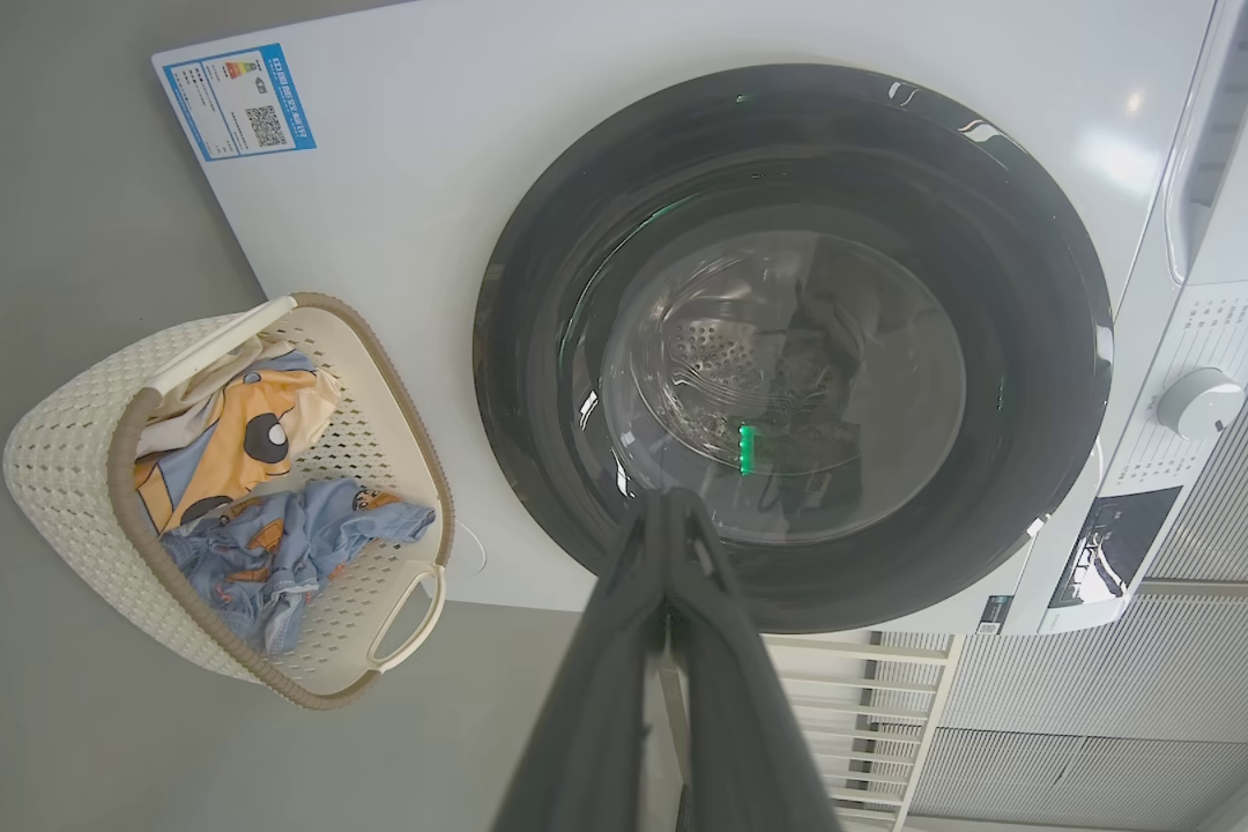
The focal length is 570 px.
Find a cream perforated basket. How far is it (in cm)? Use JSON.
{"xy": [73, 440], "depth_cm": 30.3}
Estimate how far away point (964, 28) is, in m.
0.310
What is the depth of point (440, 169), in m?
0.399
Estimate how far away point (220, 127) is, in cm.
40.6
